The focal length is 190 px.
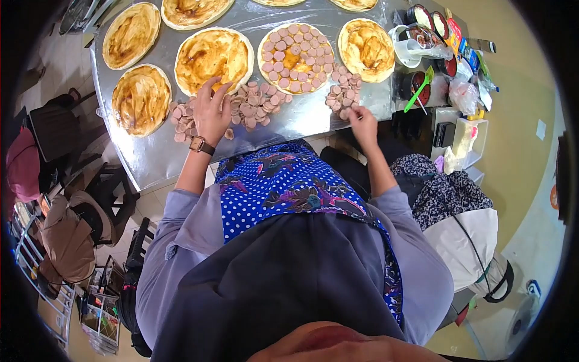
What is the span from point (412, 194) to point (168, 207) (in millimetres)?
742

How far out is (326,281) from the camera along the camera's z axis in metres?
0.150

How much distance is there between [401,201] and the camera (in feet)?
1.233

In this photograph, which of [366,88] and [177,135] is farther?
[366,88]

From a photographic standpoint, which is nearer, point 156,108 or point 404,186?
point 156,108

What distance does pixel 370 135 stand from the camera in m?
0.435

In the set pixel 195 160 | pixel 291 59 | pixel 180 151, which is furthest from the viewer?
pixel 180 151

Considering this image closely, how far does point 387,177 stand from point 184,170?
0.464 m

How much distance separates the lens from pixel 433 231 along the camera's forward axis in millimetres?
455

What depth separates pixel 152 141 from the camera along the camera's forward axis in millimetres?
420

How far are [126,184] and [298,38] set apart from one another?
4.913ft

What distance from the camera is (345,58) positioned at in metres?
0.418

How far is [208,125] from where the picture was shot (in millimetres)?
344

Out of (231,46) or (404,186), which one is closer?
(231,46)

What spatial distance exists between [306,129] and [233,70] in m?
0.266

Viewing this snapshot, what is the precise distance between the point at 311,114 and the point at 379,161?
231mm

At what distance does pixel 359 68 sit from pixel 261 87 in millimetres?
283

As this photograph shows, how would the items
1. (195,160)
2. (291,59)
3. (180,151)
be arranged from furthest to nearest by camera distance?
1. (180,151)
2. (291,59)
3. (195,160)

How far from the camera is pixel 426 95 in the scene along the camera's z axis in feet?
1.765

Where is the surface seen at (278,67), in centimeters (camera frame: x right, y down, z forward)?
(-2.7, -27.9, 40.3)

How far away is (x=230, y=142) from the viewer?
48.8 centimetres

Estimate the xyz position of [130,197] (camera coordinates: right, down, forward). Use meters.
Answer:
(-1.376, 0.166, 1.151)

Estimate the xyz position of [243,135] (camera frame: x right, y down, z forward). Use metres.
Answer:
(-0.126, -0.119, 0.497)
